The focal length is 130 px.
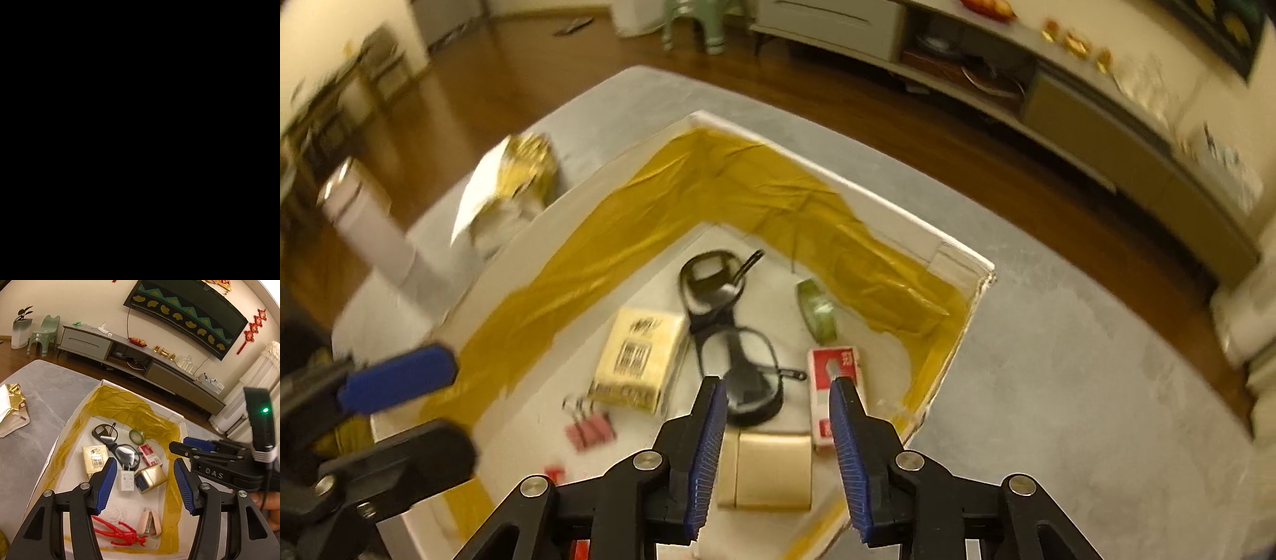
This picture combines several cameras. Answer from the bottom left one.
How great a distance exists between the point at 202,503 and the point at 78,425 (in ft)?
0.80

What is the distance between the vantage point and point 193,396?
153.6cm

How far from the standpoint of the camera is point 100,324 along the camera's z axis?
1.30 metres

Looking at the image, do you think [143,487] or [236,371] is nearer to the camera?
[143,487]

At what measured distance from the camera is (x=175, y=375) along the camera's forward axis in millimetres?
1380

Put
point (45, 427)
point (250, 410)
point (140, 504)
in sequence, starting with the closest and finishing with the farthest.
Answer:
1. point (250, 410)
2. point (140, 504)
3. point (45, 427)

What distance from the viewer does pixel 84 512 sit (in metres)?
0.05

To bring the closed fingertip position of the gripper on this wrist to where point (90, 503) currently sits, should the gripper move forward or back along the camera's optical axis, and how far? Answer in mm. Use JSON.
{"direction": "back", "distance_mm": 66}

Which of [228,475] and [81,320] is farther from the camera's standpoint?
[81,320]

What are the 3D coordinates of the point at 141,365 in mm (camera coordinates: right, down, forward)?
(18, -670, 1537)

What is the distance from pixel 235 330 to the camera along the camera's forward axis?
1.07 meters

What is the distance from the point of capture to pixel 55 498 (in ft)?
0.20

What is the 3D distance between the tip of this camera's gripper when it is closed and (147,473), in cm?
14.1

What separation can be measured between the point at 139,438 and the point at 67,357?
169.3cm

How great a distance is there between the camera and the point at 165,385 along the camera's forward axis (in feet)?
4.84

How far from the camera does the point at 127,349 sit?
153.5 centimetres

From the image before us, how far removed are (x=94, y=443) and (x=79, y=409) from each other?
119 millimetres

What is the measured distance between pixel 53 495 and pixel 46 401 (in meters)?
0.35

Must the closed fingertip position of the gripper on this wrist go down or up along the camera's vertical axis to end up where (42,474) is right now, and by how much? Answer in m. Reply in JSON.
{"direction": "down", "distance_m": 0.018}

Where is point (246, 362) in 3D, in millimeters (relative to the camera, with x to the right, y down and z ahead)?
(1645, -935, 1414)

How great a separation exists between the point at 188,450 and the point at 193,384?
4.863 ft

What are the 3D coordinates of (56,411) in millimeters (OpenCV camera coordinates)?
(-228, -25, 310)

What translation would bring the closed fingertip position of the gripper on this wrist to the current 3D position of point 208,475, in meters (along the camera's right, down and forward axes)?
(0.064, 0.016, -0.015)

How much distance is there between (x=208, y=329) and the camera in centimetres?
117.3

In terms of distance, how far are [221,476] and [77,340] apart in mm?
1620

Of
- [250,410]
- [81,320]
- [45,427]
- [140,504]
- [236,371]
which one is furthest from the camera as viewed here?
[236,371]

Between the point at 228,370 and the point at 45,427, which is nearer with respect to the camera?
the point at 45,427
